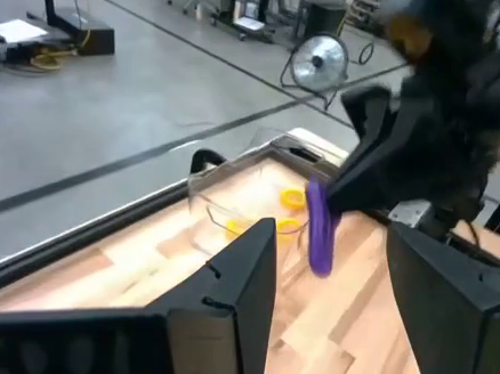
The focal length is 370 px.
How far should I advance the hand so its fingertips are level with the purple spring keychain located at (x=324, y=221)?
2.8 in
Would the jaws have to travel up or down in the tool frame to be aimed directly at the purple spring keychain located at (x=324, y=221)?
down
